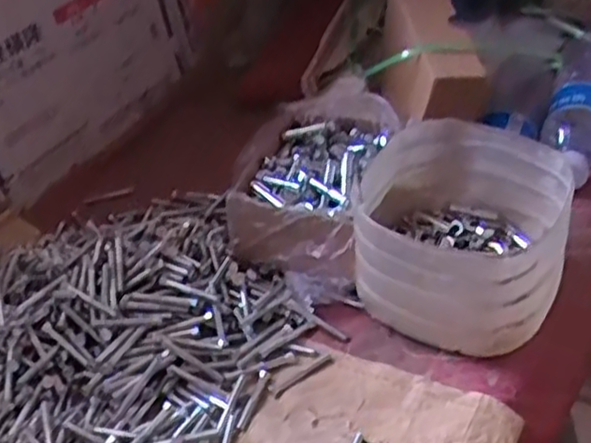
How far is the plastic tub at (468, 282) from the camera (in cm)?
56.7
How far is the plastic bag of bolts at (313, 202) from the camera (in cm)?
68.1
